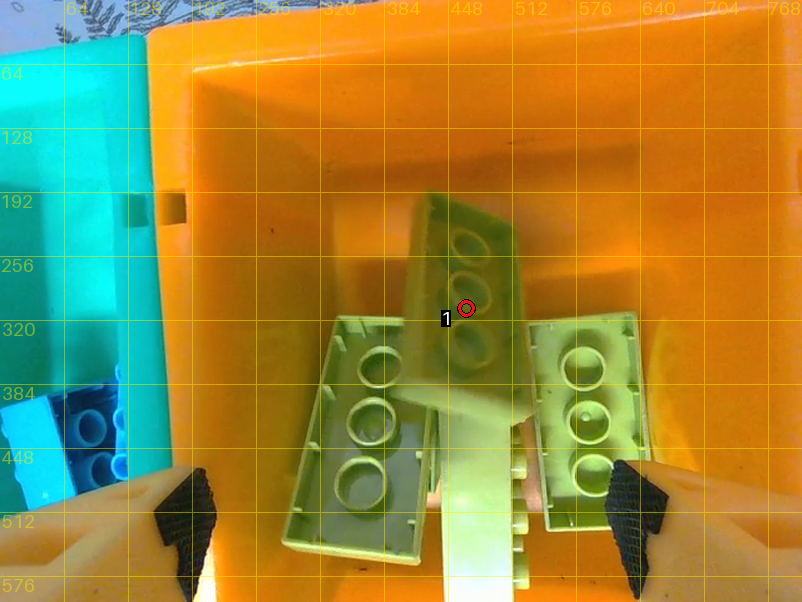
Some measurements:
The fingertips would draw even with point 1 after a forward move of three centimetres.
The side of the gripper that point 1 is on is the right.
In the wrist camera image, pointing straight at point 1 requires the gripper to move up.
